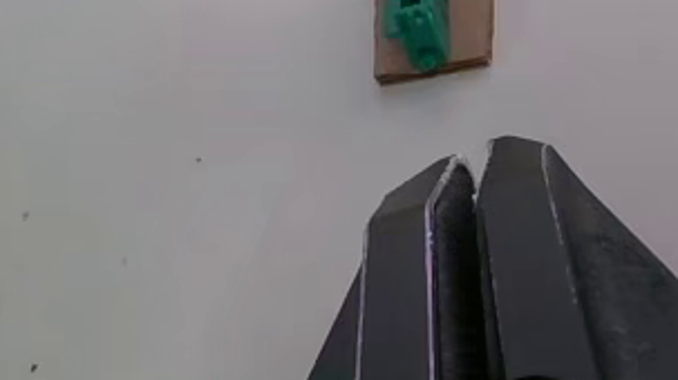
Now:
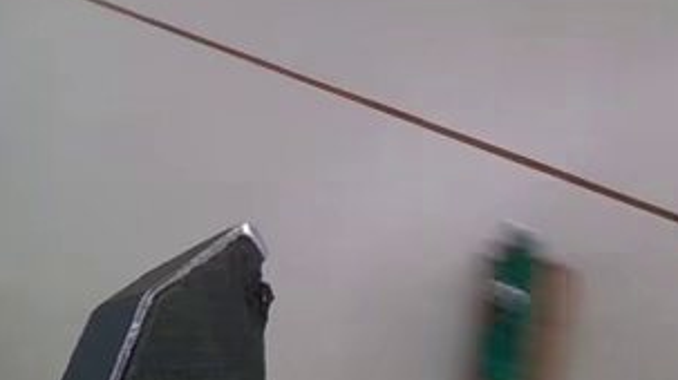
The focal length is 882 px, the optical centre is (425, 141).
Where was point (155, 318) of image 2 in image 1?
on the gripper
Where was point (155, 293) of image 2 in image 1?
on the gripper
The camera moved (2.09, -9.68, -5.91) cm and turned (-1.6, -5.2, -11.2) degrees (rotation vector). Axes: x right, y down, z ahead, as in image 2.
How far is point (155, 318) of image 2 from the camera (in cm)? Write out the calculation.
In image 1: it moves with the camera, so can't triangulate
Depth by eye: about 7.9 cm
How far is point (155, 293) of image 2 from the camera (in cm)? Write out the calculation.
In image 1: it moves with the camera, so can't triangulate
Depth by eye: about 8.2 cm
